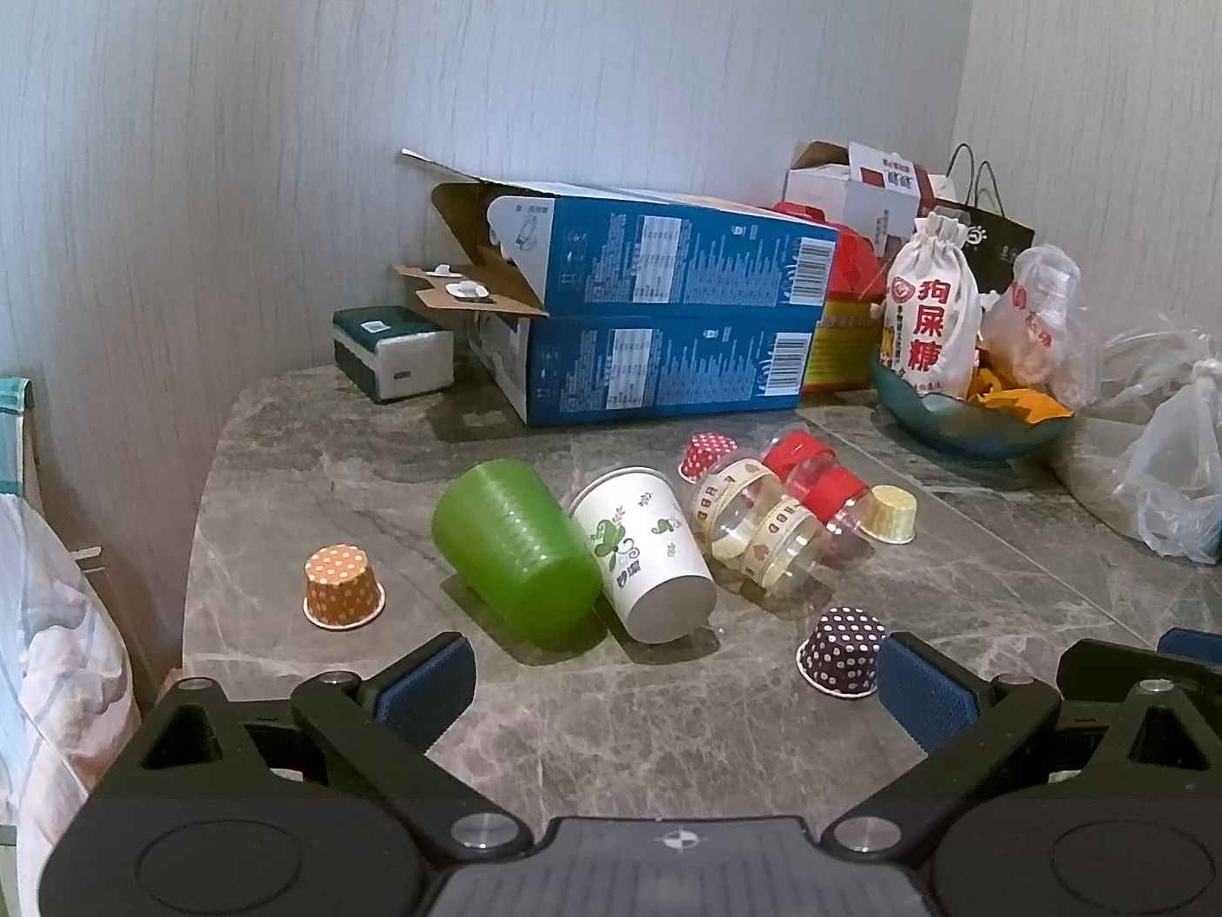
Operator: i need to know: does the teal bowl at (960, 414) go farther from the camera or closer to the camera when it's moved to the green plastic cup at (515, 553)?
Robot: closer
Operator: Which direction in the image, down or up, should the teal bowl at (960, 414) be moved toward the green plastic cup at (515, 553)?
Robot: down
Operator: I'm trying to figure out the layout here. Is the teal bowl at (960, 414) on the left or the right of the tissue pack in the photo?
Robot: right
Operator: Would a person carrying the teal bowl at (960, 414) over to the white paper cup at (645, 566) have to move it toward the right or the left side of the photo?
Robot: left
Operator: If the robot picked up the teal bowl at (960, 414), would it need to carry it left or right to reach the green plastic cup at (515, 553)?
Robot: left
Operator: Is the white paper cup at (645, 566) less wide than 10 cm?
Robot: yes
